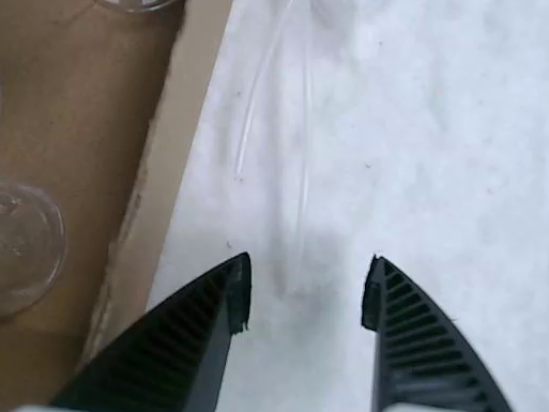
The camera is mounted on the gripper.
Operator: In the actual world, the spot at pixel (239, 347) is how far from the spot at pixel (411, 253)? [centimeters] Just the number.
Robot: 5.8
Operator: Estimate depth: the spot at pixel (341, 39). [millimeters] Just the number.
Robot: 148
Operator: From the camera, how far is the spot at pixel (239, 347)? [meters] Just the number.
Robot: 0.140
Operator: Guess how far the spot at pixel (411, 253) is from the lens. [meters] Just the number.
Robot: 0.141
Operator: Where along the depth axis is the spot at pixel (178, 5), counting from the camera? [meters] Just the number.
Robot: 0.148
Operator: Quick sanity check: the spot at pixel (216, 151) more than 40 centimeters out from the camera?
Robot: No
